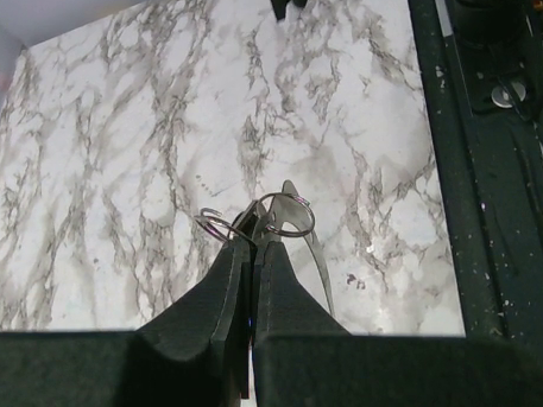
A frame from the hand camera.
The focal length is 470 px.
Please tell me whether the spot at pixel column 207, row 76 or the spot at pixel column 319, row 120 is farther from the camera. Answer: The spot at pixel column 207, row 76.
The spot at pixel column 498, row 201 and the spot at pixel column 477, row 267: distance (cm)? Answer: Approx. 6.5 cm.
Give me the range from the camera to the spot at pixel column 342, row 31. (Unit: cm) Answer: Approx. 57.1 cm.
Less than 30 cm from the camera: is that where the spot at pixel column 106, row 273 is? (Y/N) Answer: N.
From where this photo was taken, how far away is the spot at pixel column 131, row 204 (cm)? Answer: Approx. 60.0 cm.
